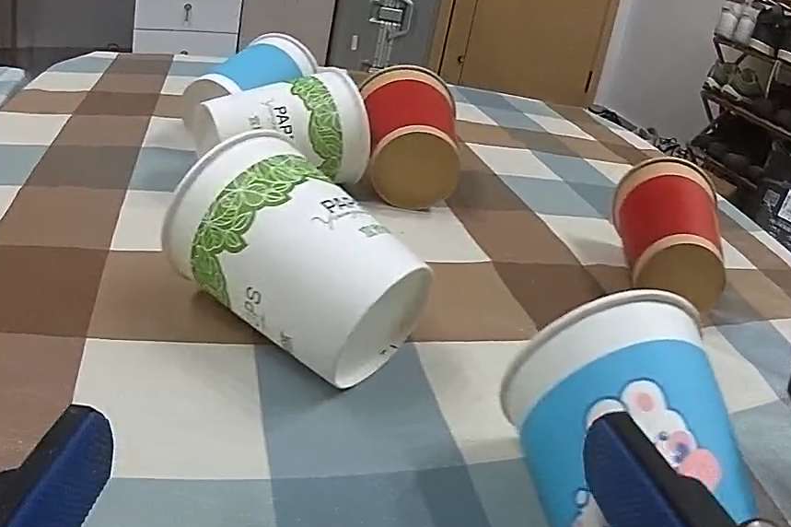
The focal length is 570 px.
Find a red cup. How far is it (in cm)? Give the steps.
Location: (409, 102)
Edges: (372, 141), (455, 133)
Apparent size = √((455 − 372)² + (141 − 133)²) = 83 px
Physical size ≈ 5.6 cm
Distance from the camera = focal length × physical size ÷ apparent size = 570 × 5.6 ÷ 83 = 38.5 cm
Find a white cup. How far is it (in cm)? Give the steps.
Location: (256, 228)
Edges: (190, 170), (397, 347)
Apparent size = √((397 − 190)² + (347 − 170)²) = 272 px
Physical size ≈ 11.5 cm
Distance from the camera = focal length × physical size ÷ apparent size = 570 × 11.5 ÷ 272 = 24.1 cm
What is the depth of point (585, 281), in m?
0.340
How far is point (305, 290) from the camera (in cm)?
21.0
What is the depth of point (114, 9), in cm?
187.3
